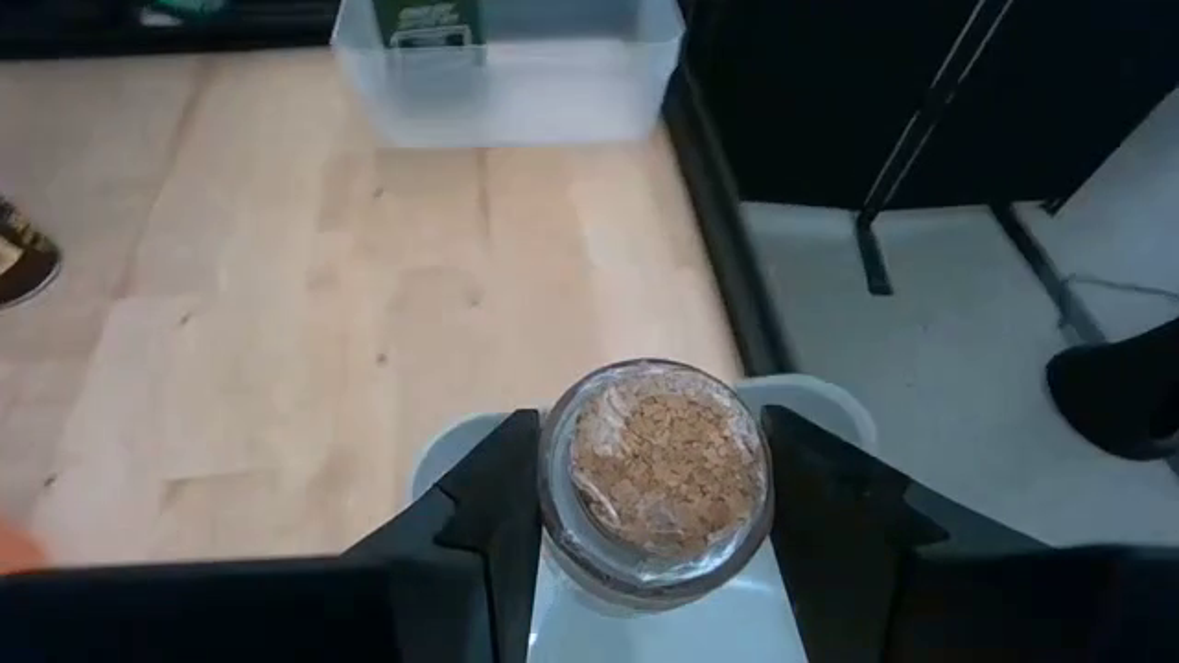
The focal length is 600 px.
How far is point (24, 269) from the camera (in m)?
0.284
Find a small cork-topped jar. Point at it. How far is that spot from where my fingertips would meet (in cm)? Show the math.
Where the fingertips would meet: pixel (652, 436), depth ≈ 10.9 cm
Small cork-topped jar: pixel (656, 477), depth ≈ 8.7 cm
Forward = object depth - fingertip depth = 8.7 - 10.9 = -2.2 cm
Right of the fingertips ≈ -0.2 cm
Down from the fingertips ≈ 0.2 cm
Total distance = √(forward² + right² + down²) = √((-2.2)² + (-0.2)² + 0.2²) = 2.2 cm
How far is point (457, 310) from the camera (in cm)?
29.8
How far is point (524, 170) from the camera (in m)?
0.356
